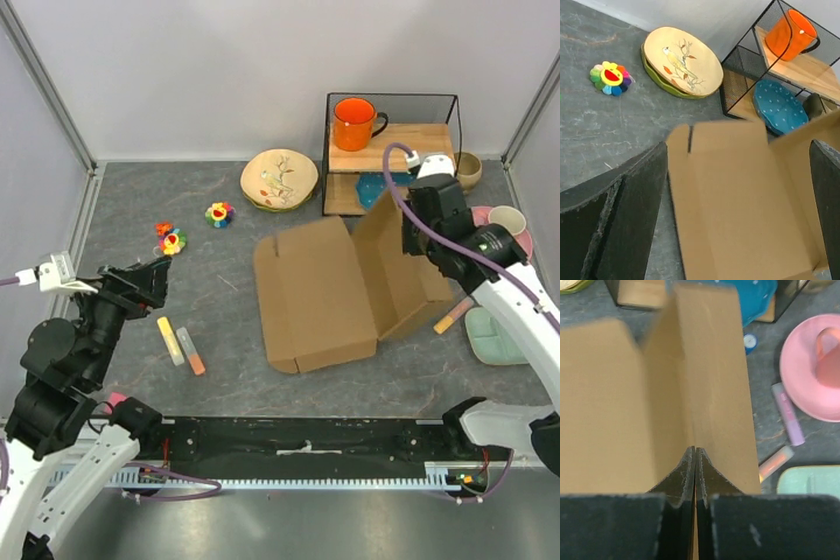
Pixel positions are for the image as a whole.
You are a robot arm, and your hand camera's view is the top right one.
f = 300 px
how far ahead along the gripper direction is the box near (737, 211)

The box near (737, 211) is 126 mm ahead.

